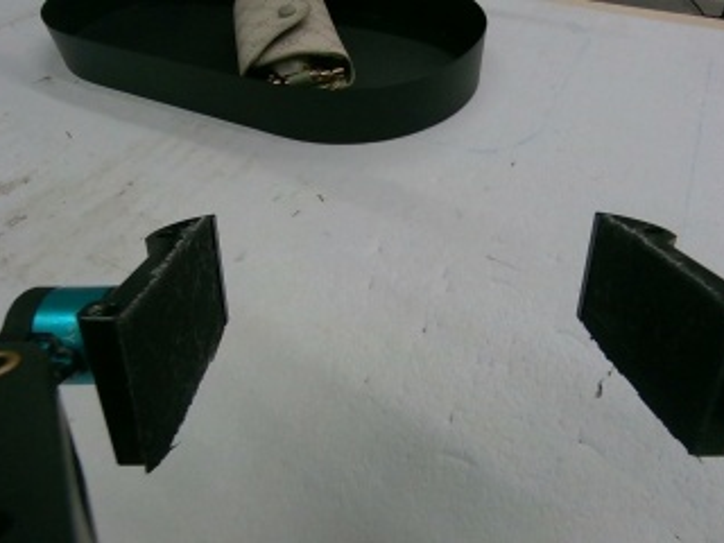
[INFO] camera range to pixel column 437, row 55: 30.8 centimetres
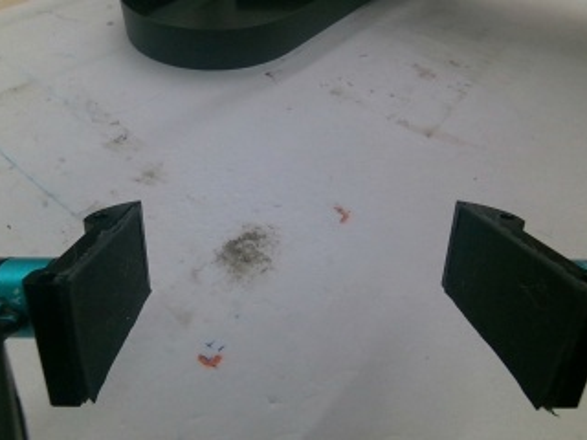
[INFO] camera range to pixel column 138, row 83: 27.1 centimetres
